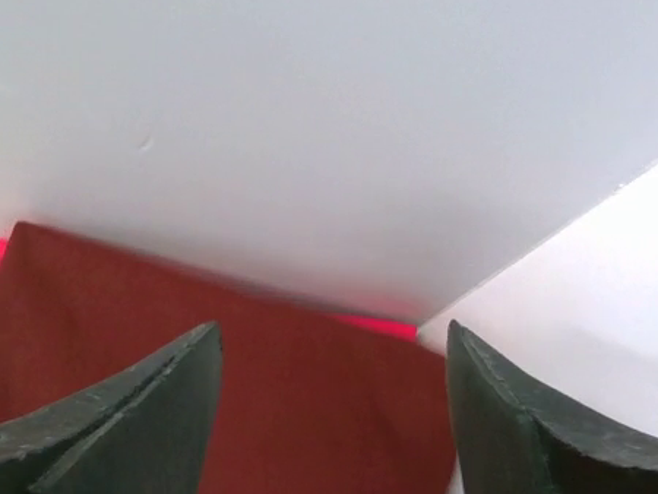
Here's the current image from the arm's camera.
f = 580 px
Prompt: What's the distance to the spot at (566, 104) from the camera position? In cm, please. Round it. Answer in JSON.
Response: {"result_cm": 18}

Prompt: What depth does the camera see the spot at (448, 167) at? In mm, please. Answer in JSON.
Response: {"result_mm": 217}

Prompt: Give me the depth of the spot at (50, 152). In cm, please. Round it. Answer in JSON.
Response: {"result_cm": 22}

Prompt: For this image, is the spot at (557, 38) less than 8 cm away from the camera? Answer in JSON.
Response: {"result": false}

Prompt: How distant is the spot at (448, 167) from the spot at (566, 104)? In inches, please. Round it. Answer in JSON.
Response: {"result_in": 2}

